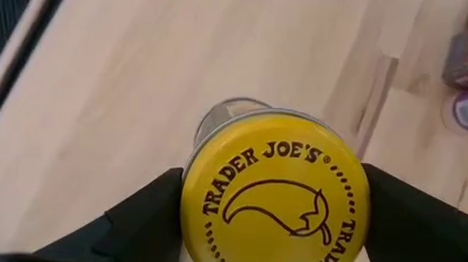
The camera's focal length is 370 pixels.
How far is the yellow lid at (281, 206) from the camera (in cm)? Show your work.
Real size ≈ 4.5 cm
Edge pixels: (182, 206), (368, 206)
Size in the image = 368 − 182 = 186 px
Distance from the camera = focal length × real size ÷ size in the image = 370 × 4.5 ÷ 186 = 9.0 cm
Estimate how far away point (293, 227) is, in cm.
8.7
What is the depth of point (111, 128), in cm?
24.3
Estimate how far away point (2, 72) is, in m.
0.368
